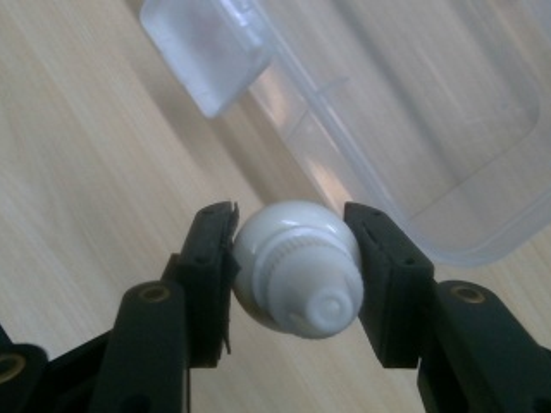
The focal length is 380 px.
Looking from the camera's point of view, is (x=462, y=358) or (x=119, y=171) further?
(x=119, y=171)

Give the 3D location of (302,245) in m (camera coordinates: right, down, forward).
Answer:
(0.005, 0.008, 0.077)

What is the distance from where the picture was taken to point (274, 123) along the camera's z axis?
0.252m

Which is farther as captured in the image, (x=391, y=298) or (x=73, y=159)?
(x=73, y=159)

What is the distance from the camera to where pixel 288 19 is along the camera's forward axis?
255 mm

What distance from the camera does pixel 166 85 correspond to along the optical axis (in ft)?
0.795

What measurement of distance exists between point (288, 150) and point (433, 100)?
10.9 centimetres

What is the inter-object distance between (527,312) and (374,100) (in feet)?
0.605

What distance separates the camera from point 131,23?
240mm

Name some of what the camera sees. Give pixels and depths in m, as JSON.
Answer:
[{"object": "small white bottle", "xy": [298, 265], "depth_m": 0.074}]

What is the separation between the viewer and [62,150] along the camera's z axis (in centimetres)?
23.1

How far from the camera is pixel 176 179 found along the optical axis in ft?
0.792

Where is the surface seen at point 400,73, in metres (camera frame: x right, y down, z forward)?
(0.087, -0.093, 0.266)

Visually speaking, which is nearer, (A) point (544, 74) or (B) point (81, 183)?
(B) point (81, 183)

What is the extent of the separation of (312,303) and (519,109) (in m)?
0.282

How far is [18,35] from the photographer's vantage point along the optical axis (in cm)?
23.0

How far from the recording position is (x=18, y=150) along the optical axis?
8.96 inches

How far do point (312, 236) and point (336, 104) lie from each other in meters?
0.197
